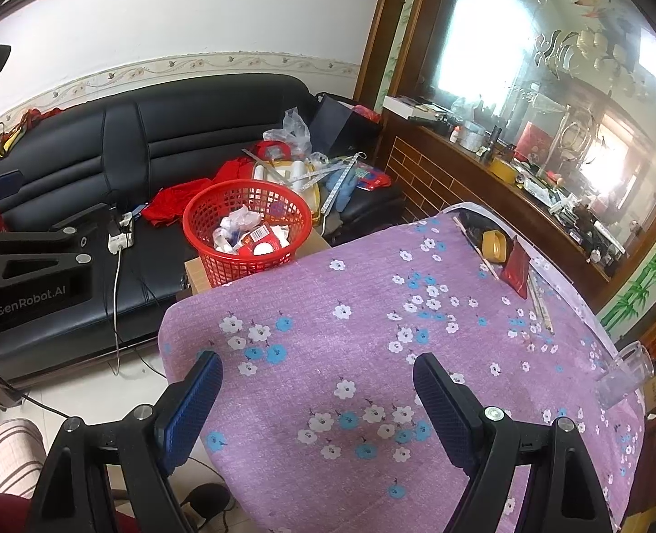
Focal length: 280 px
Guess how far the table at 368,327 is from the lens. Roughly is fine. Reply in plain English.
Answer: Approximately 0.36 m.
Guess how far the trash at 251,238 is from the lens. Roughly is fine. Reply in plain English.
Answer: Approximately 0.45 m.
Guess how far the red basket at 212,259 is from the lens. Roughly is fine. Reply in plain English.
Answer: Approximately 0.38 m.
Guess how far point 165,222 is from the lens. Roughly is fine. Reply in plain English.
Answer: Approximately 0.88 m.
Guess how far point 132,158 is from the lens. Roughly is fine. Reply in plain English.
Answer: Approximately 0.86 m.
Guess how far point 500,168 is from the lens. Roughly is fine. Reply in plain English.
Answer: Approximately 0.79 m.
